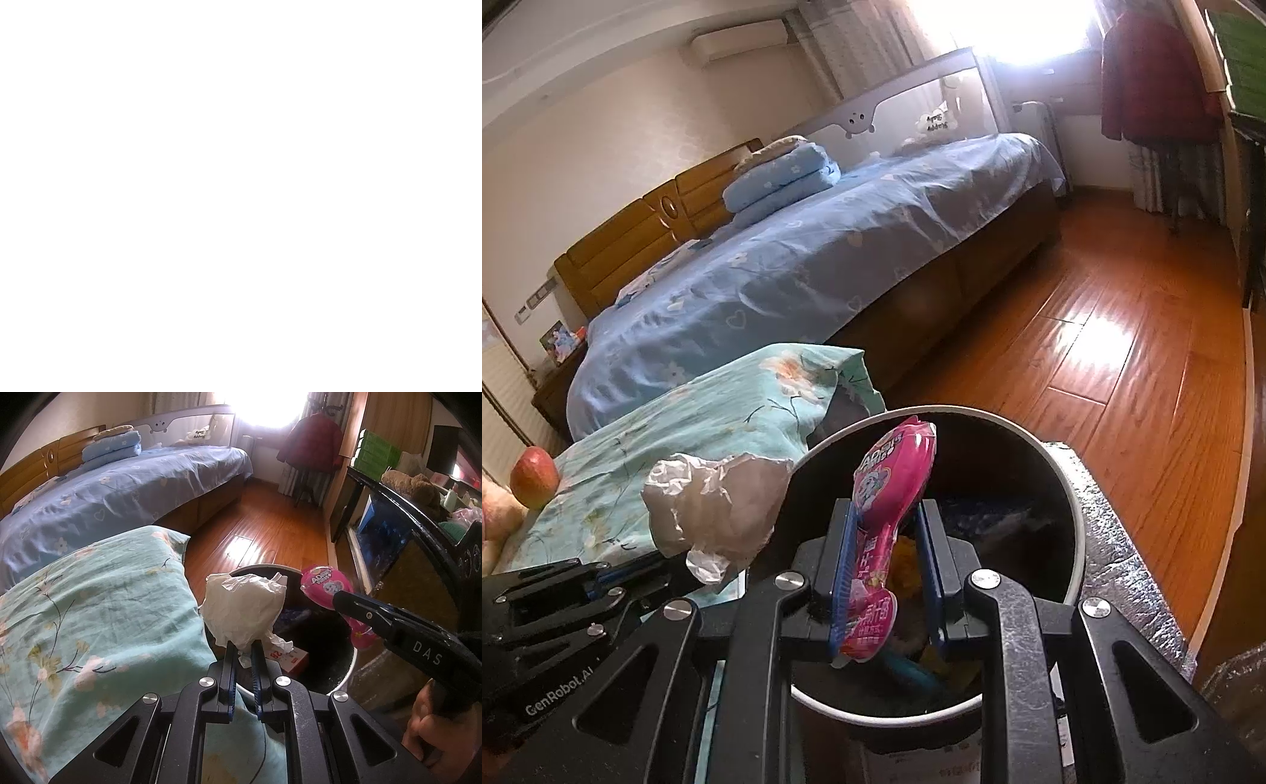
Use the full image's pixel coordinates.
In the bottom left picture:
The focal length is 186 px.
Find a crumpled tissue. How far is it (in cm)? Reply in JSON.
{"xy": [244, 612], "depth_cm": 10.2}
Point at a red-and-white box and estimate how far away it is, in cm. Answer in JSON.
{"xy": [288, 657], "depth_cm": 27.0}
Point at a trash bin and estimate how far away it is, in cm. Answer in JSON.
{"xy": [351, 665], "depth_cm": 18.3}
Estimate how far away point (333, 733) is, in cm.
5.0
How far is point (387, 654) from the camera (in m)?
0.481
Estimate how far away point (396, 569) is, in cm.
35.1
